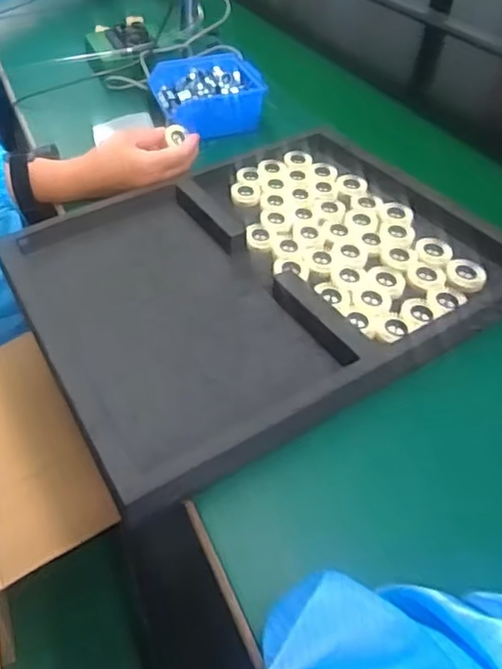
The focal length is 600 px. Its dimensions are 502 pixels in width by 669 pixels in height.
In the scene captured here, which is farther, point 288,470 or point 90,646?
point 90,646

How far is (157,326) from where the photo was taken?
520mm

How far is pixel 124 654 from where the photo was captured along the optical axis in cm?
61.1

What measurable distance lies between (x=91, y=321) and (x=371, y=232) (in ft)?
0.92

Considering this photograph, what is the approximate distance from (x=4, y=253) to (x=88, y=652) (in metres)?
0.36

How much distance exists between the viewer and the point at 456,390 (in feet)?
1.70

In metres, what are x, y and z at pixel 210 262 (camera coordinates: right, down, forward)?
(-0.039, -0.072, 0.582)

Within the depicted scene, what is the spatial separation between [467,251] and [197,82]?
1.192ft

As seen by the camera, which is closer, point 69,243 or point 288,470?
point 288,470

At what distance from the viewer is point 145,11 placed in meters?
1.07

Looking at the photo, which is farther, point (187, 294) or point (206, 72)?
point (206, 72)

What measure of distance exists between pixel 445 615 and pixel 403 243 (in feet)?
1.09

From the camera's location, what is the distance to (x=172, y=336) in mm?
517

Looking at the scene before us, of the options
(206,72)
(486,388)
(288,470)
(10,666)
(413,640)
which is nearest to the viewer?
(413,640)

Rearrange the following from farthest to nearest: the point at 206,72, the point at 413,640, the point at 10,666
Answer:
1. the point at 206,72
2. the point at 10,666
3. the point at 413,640

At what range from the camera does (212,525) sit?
449 millimetres

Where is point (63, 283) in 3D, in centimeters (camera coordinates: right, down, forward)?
(-16.5, -4.4, 51.8)

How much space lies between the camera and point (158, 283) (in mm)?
553

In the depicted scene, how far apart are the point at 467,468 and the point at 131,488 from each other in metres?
0.23

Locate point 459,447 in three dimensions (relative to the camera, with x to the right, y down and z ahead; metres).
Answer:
(0.139, 0.068, 0.499)

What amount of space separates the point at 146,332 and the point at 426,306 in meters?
0.23

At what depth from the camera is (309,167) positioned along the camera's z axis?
66.8 cm

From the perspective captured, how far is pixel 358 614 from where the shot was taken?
13.51 inches
